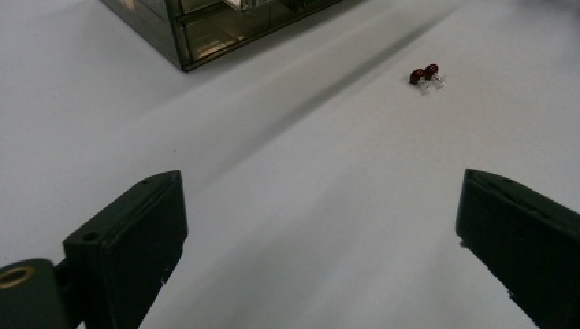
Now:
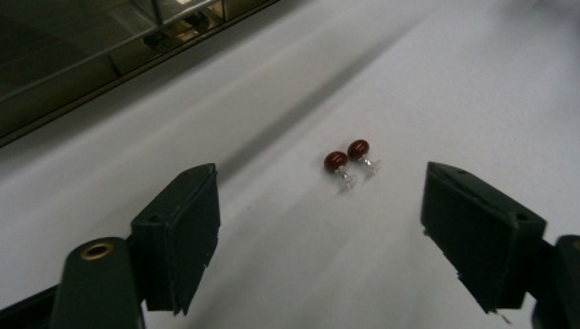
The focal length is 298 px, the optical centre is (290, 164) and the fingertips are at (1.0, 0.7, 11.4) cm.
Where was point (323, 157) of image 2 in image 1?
[408, 75]
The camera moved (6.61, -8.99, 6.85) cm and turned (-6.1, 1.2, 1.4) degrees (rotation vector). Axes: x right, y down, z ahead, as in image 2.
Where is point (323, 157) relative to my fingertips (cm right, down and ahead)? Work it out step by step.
Match in image 1: (408, 75)
Lens distortion: small
Without the rotation = (408, 75) rotated by (6.1, -1.2, -1.4) degrees = (403, 37)
Shift in y = 37 - 157 = -120 px
Pixels from centre = 37 - 164 = -127 px
Depth = (focal length · move down - pixels from centre · move ahead) / shift = (298 · (-8.99) - (-127) · 6.85) / (-120) = (-2679.02 - (-869.95)) / (-120) = -1809.07 / (-120) = 15.1 cm
Right of the camera = (x - centre x) · depth / focal length = (323 - 290) · 15.1 / 298 = 1.7 cm
Down from the camera = (y - centre y) · depth / focal length = (157 - 164) · 15.1 / 298 = -0.4 cm
Offset = (right, down, depth) - fingertips = (1.7, -0.4, 15.1) - (1.0, 0.7, 11.4) = (0.7, -1.1, 3.7) cm
Would closing now pinch that exact spot? no
